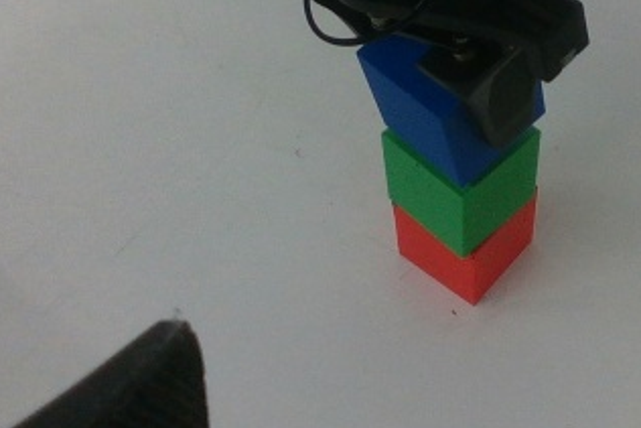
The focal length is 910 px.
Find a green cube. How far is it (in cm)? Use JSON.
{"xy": [459, 211], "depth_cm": 38.6}
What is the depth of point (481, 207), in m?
0.395
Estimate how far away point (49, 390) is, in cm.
43.4
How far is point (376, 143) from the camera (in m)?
0.517
